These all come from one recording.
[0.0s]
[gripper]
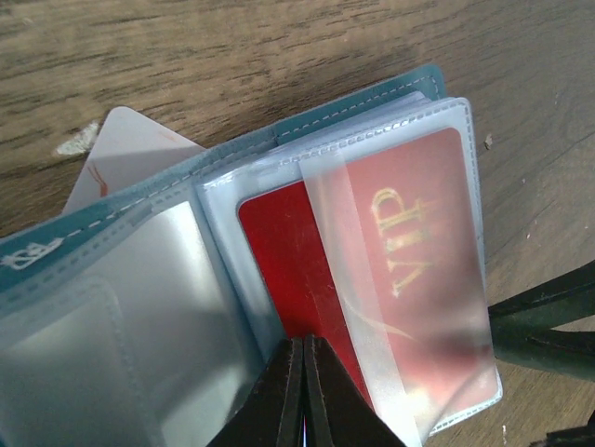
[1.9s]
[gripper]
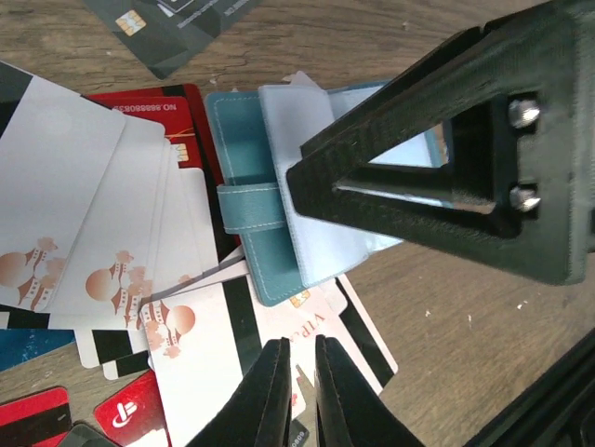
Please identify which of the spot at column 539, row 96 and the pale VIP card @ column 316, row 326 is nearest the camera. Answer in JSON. {"value": "spot at column 539, row 96"}
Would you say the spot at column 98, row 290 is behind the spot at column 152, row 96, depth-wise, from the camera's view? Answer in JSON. {"value": false}
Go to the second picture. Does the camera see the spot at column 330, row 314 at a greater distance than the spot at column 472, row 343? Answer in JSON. {"value": false}
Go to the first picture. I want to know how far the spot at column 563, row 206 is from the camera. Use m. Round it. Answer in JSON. {"value_m": 0.19}
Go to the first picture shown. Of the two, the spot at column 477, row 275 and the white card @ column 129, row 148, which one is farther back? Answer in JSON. {"value": "spot at column 477, row 275"}
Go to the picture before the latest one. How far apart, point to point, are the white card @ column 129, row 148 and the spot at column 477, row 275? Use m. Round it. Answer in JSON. {"value_m": 0.09}
